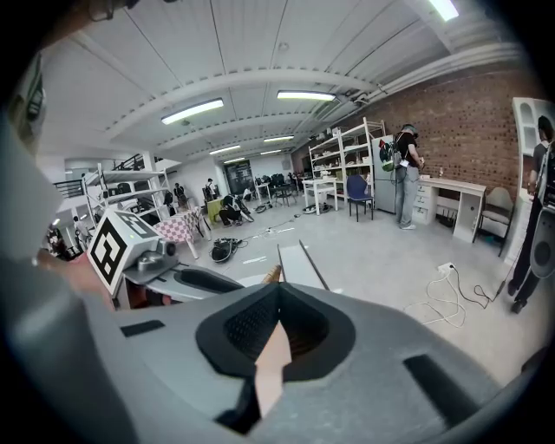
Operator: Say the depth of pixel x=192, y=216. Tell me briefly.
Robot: Approximately 2.18m.
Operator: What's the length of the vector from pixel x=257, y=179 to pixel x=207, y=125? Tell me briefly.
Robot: Roughly 2.78m in a straight line.
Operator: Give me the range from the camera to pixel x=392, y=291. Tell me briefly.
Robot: Its depth is about 0.86m.
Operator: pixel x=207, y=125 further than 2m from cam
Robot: yes
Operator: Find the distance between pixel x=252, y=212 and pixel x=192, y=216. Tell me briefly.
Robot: They're about 2.30m apart.
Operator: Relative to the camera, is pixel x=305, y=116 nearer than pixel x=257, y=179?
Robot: yes
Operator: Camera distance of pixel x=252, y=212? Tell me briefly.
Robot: Depth: 4.36m.
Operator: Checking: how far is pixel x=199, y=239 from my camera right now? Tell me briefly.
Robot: About 2.93m.
